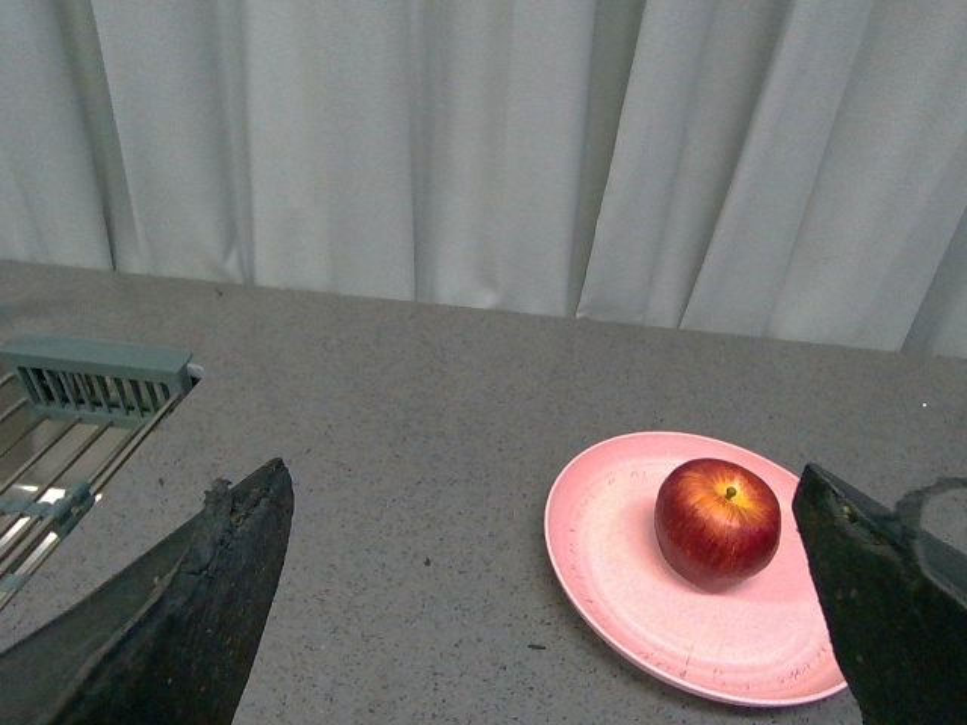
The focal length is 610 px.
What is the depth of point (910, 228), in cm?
63.0
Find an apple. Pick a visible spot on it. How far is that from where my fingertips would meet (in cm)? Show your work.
Where the fingertips would meet: at (543, 480), depth ≈ 10.2 cm
Apple: at (716, 512), depth ≈ 38.0 cm
Ahead = object depth − fingertip depth = 38.0 − 10.2 = 27.8 cm
Right of the fingertips ≈ 13.8 cm
Down from the fingertips ≈ 7.1 cm
Total distance = √(ahead² + right² + down²) = √(27.8² + 13.8² + 7.1²) = 31.8 cm
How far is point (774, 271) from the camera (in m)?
0.669
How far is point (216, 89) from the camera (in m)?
0.660
